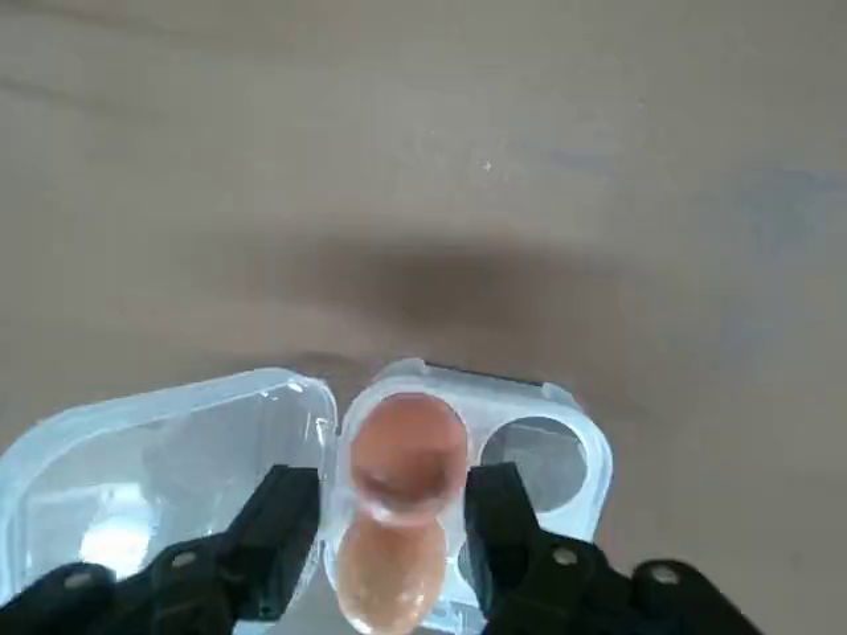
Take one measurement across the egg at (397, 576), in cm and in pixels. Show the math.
True size ~ 4.1 cm
Edges: (337, 571), (442, 581)
Apparent size = sqrt((442 - 337)**2 + (581 - 571)**2) = 105 px
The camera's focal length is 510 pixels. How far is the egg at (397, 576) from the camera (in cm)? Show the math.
Depth = focal length * true size / apparent size = 510 * 4.1 / 105 = 19.9 cm
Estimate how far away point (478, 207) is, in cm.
20.7
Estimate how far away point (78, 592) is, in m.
0.081
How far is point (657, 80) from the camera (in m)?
0.192
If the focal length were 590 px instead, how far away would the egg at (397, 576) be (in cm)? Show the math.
Depth = focal length * true size / apparent size = 590 * 4.1 / 105 = 23.0 cm
